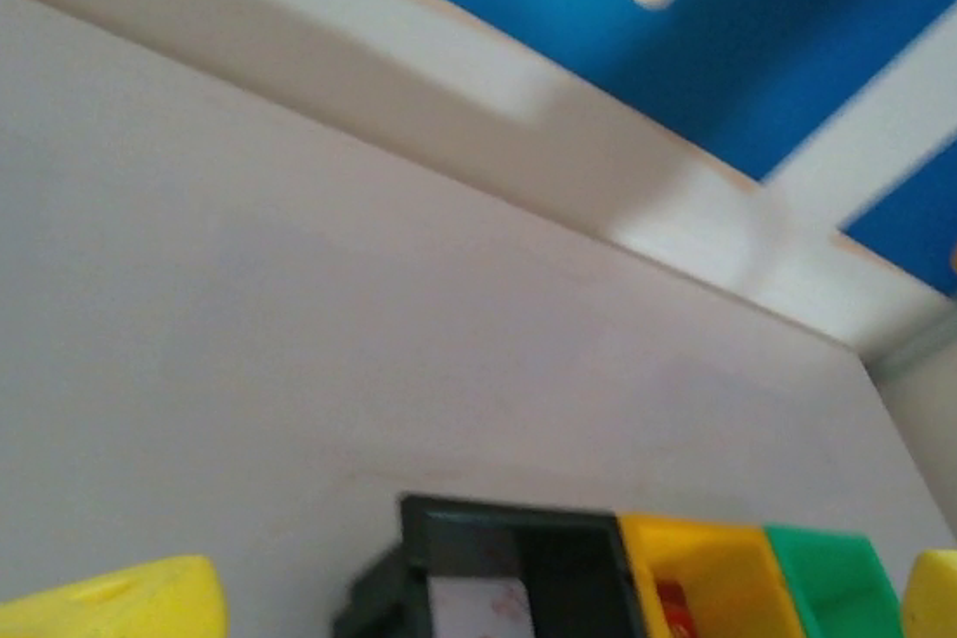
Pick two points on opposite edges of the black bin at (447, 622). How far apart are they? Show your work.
Real span ~ 13.6 cm
Endpoints: (335, 622), (642, 622)
Span in the image = 642 - 335 = 307 px
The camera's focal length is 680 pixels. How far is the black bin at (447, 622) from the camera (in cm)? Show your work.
Distance from the camera = focal length * real span / span in the image = 680 * 13.6 / 307 = 30.1 cm
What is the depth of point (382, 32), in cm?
48.2
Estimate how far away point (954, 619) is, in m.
0.083
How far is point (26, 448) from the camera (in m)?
0.275
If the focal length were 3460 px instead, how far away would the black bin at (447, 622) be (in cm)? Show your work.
Distance from the camera = focal length * real span / span in the image = 3460 * 13.6 / 307 = 153.3 cm
